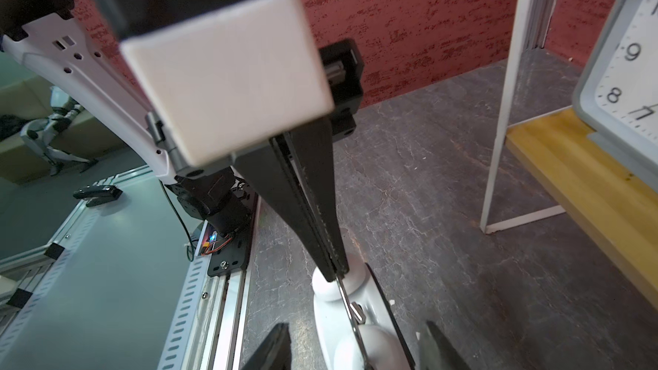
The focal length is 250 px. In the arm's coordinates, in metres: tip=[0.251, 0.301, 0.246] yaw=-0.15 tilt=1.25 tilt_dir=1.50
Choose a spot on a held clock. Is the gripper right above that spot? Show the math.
Held clock: pixel (342, 336)
Going straight down, the gripper lands at: (371, 364)
Gap right in the picture: about -0.018 m
Gap up in the picture: about 0.016 m
Picture right, in the arm's axes = (cos(yaw), sin(yaw)) = (cos(-0.15), sin(-0.15)) = (0.989, -0.149)
Picture up, in the arm's axes = (-sin(yaw), cos(yaw)) = (0.149, 0.989)
Move = gap right * picture right + gap up * picture up = -0.018 * (0.989, -0.149) + 0.016 * (0.149, 0.989) = (-0.015, 0.019) m
Target = tip + move = (0.251, 0.301) + (-0.015, 0.019) = (0.236, 0.320) m
Distance to move = sqrt((-0.015)^2 + 0.019^2) = 0.024 m
Lined up (within 0.02 m)? 0.024 >= 0.02, so no
